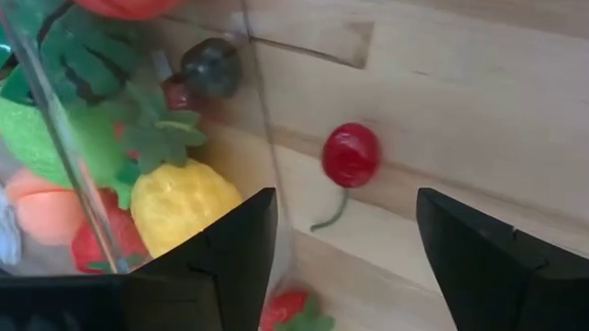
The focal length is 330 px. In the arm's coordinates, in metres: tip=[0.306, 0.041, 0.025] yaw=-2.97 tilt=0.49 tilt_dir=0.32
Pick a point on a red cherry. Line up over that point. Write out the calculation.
Red cherry: at (351, 154)
Spot straight below the gripper: (388, 163)
Offset right in the picture ≈ -0.010 m
Offset up in the picture ≈ 0.008 m
Picture right, in the arm's axes = (cos(yaw), sin(yaw)) = (cos(-2.97), sin(-2.97)) = (-0.985, -0.171)
Picture up, in the arm's axes = (-sin(yaw), cos(yaw)) = (0.171, -0.985)
Move = offset right * picture right + offset up * picture up = -0.010 * (-0.985, -0.171) + 0.008 * (0.171, -0.985) = (0.011, -0.006) m
New position = tip + move = (0.306, 0.041) + (0.011, -0.006) = (0.317, 0.035) m
Length of the move = sqrt(0.011^2 + (-0.006)^2) = 0.013 m
Lined up already (within 0.02 m)? 0.013 < 0.02, so yes
